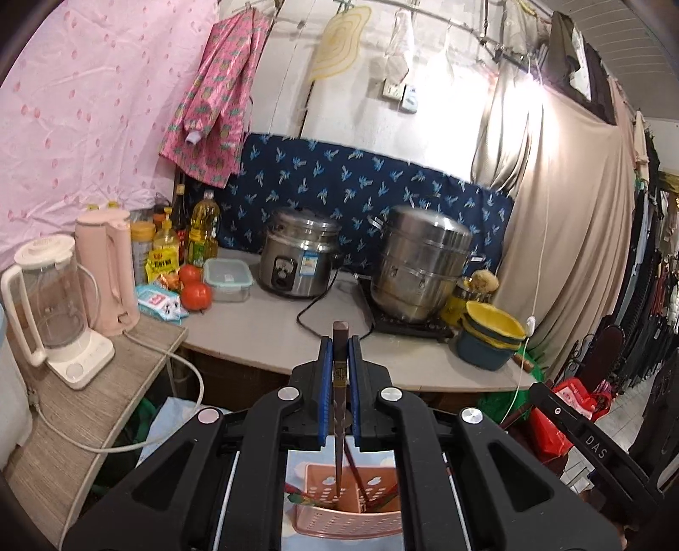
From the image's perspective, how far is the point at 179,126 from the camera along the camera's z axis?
629mm

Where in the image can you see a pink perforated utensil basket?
(348, 515)

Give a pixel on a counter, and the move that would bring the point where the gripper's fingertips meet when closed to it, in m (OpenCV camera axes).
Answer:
[272,331], offset (-0.173, 0.109, 0.512)

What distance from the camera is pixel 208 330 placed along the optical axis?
567 mm

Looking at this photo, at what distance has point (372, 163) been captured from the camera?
0.938m

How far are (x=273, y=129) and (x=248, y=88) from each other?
25.3 cm

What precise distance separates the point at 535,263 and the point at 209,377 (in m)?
1.311

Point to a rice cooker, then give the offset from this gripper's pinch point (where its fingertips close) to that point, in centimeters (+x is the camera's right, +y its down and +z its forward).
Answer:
(297, 259), offset (-12.4, -8.2, 62.9)

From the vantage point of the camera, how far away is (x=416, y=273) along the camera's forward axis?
0.699 meters

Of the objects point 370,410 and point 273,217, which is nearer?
point 370,410

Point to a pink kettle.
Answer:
(108, 276)

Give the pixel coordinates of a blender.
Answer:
(51, 305)

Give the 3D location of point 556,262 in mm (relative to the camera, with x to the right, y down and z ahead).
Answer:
(976, -55, 880)

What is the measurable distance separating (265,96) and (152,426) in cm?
119.9

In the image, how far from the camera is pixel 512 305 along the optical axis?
985mm

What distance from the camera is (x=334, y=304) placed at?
0.867m

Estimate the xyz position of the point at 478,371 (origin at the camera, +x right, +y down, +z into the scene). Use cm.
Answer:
(42.1, 29.1, 67.3)

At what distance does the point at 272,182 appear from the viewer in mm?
957

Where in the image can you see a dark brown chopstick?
(340, 382)

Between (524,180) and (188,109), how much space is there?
50.16 inches

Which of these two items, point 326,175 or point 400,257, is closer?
point 400,257

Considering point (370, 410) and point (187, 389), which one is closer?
point (370, 410)

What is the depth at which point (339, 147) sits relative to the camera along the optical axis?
2.989 feet
